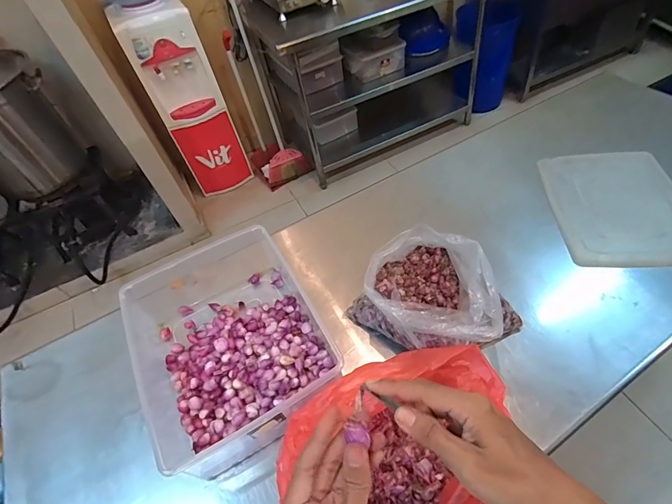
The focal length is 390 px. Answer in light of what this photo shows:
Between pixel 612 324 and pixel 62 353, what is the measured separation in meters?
1.043

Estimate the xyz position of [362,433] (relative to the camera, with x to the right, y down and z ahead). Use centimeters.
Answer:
(2.0, 13.3, 28.4)

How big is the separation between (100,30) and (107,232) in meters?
0.851

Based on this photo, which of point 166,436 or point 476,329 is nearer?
point 476,329

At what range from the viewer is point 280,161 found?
6.922 feet

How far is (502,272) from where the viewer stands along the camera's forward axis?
80.1 cm

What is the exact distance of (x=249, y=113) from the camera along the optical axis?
2158 millimetres

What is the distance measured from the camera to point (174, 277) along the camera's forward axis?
0.781m

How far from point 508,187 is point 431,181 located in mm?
202

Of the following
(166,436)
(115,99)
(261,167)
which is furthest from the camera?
(261,167)

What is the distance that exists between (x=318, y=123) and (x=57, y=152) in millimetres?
1148

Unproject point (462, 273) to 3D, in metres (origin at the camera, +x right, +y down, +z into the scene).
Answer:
(0.214, 0.036, 0.635)

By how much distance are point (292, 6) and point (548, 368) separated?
1.604 meters

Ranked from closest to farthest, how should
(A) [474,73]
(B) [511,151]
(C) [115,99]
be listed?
(B) [511,151], (C) [115,99], (A) [474,73]

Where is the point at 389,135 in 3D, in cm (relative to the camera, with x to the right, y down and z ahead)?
(30.4, -65.0, 215.3)

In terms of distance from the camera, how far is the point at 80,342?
82.6cm

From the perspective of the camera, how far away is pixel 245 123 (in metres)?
2.263

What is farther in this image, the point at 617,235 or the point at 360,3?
the point at 360,3

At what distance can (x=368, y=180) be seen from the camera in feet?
7.013

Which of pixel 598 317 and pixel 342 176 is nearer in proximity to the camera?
pixel 598 317

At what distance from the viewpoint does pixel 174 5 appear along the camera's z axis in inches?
64.04

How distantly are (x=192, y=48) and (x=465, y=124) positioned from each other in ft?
4.914

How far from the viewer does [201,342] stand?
0.763 meters
